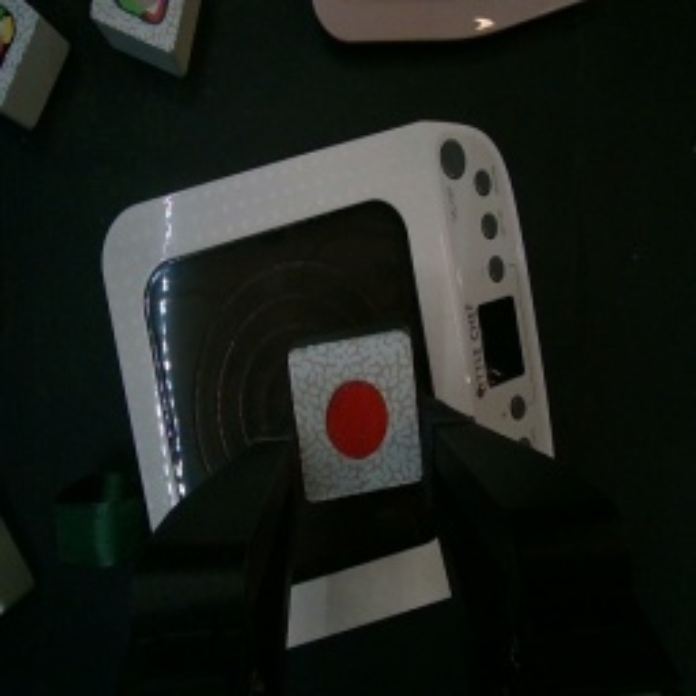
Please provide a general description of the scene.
A dark gripper holds a block with a pale, crackle-patterned face and a red circle above a white appliance with a dark panel and a row of controls. Other blocks lie towards the left, including two at the upper left, and part of a pinkish object is visible at the top edge. Everything rests on a dark surface, and the lighting is dim.
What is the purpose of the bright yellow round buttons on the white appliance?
The round buttons on the white appliance are dark grey rather than bright yellow.
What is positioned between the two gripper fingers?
A block with a pale, crackle-patterned face and a red circle at its centre is between the gripper fingers.
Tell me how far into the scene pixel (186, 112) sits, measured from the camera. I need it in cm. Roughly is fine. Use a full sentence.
Pixel (186, 112) has a depth from the camera of 17 centimeters.
